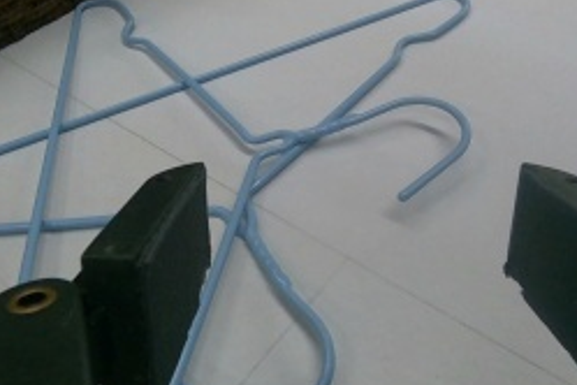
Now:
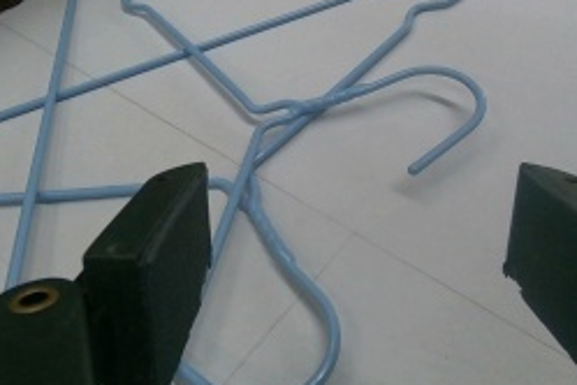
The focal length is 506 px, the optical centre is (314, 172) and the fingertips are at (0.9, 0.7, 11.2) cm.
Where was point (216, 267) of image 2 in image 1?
[215, 290]
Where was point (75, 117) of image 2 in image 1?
[77, 148]
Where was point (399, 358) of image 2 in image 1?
[392, 378]
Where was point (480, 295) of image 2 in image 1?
[469, 317]
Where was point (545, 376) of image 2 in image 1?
out of view
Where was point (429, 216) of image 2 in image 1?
[419, 241]
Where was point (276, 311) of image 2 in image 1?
[273, 335]
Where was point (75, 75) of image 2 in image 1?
[77, 107]
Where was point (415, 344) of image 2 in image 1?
[407, 364]
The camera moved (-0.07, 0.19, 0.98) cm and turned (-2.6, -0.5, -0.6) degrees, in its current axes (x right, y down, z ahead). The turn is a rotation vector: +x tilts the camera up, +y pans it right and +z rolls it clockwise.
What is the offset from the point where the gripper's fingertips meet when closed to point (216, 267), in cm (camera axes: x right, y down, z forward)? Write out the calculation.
Same point in image 1: (215, 290)
Lens distortion: small
With the camera's turn undone = (215, 290) rotated by (2.6, 0.5, 0.6) degrees = (219, 265)
Disparity in x = 219 - 216 = 3 px, too small to triangulate
Depth by eye ≈ 19.1 cm
Right of the camera = (x - centre x) · depth / focal length = (216 - 314) · 19.1 / 506 = -3.7 cm
Down from the camera = (y - centre y) · depth / focal length = (267 - 172) · 19.1 / 506 = 3.6 cm
Offset = (right, down, depth) - fingertips = (-3.7, 3.6, 19.1) - (0.9, 0.7, 11.2) = (-4.6, 2.9, 7.9) cm
Between the fingers? no
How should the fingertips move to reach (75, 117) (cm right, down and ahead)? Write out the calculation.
Same point in image 1: (77, 148)
Lens distortion: small
With the camera's turn undone = (77, 148) rotated by (2.6, 0.5, 0.6) degrees = (82, 123)
Disparity in x = 82 - 75 = 7 px, too small to triangulate
Depth by eye ≈ 25.4 cm
Right of the camera = (x - centre x) · depth / focal length = (75 - 314) · 25.4 / 506 = -12.0 cm
Down from the camera = (y - centre y) · depth / focal length = (117 - 172) · 25.4 / 506 = -2.8 cm
Offset = (right, down, depth) - fingertips = (-12.0, -2.8, 25.4) - (0.9, 0.7, 11.2) = (-12.9, -3.5, 14.2) cm
Between the fingers? no
